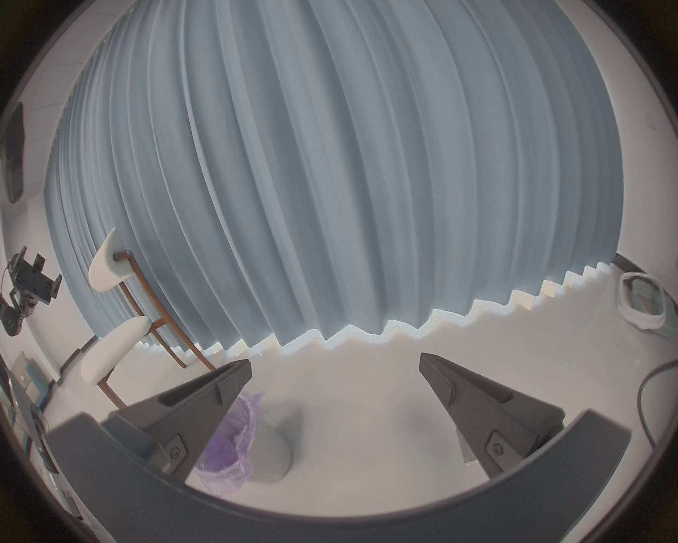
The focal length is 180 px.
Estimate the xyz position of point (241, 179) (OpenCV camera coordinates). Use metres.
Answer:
(-0.323, -0.305, 0.524)

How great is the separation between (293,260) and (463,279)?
25.00 inches

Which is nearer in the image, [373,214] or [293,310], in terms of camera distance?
[373,214]

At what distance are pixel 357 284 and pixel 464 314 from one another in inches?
19.38

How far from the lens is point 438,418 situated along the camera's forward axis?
0.390 m

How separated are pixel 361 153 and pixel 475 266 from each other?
0.549 m

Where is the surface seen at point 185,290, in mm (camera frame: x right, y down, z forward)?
(-715, 88, 699)

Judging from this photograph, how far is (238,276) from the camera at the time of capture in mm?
733

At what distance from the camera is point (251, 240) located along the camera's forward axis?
2.016ft

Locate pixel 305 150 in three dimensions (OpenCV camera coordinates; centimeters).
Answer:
(-9.4, -35.7, 47.4)

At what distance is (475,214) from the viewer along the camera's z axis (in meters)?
0.474

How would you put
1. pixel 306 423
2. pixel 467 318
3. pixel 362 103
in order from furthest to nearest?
pixel 467 318, pixel 306 423, pixel 362 103

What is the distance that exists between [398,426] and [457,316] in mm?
516

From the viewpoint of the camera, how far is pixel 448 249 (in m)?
0.565

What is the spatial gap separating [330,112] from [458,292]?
757mm

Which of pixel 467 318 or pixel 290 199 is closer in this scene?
pixel 290 199

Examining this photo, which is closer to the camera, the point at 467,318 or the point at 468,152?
the point at 468,152

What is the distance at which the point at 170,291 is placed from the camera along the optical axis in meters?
0.735

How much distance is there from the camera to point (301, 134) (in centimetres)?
45.1

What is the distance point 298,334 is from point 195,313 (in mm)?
587

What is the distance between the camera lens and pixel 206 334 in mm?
877

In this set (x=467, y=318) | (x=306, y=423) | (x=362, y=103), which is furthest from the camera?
(x=467, y=318)

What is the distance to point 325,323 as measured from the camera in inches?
29.89
